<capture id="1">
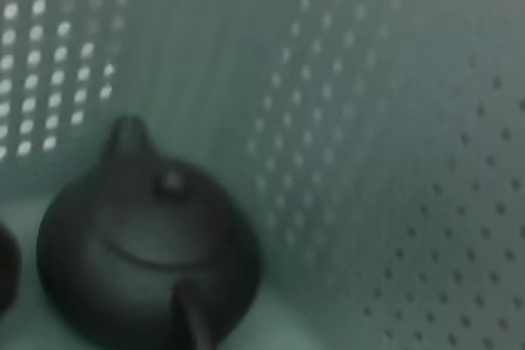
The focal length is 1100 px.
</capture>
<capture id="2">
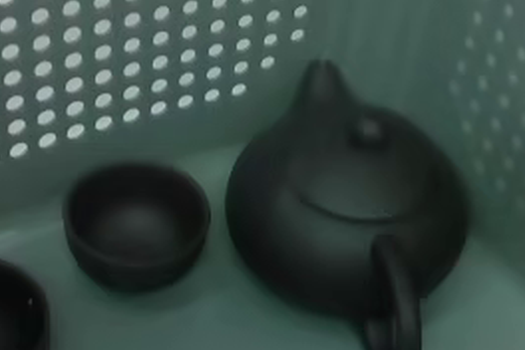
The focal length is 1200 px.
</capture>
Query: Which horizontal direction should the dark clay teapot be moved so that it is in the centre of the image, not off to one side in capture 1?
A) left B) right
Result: B) right
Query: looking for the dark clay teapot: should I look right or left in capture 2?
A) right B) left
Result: A) right
